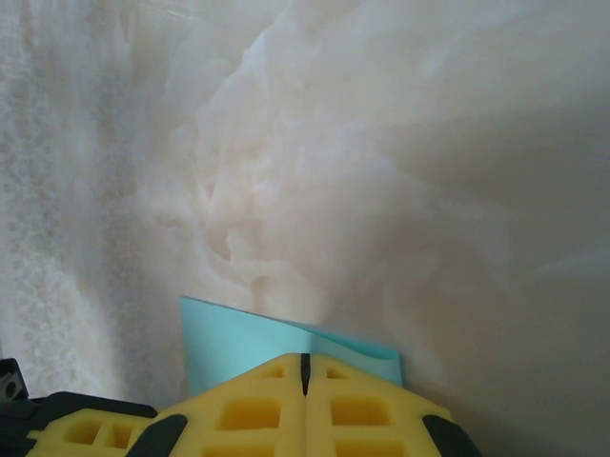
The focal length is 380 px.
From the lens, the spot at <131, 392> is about 19cm away.
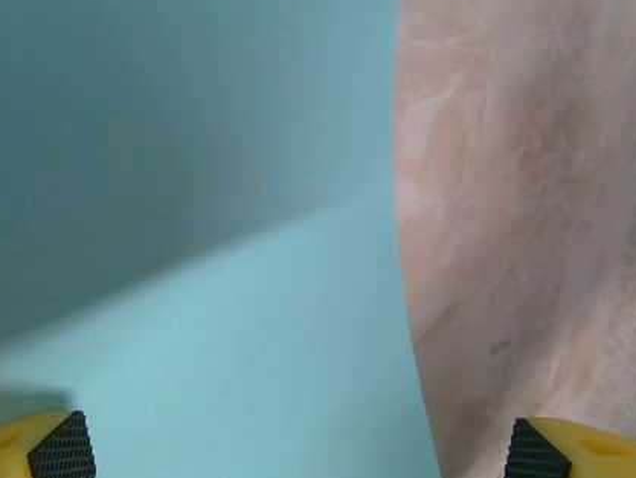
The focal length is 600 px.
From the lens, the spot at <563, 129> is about 21cm away.
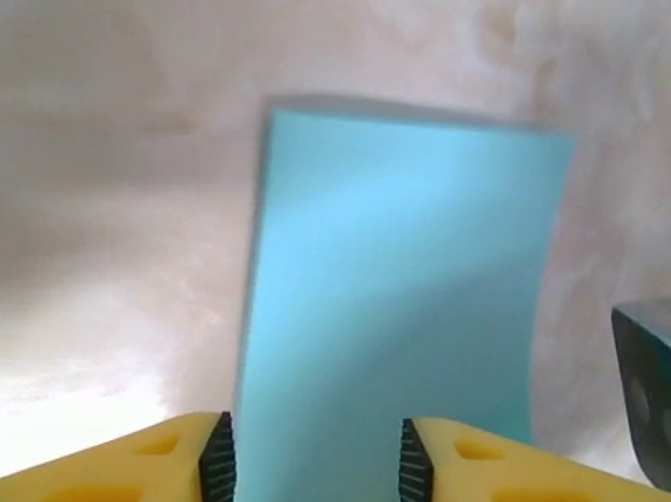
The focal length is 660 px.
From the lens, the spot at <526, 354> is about 20cm away.
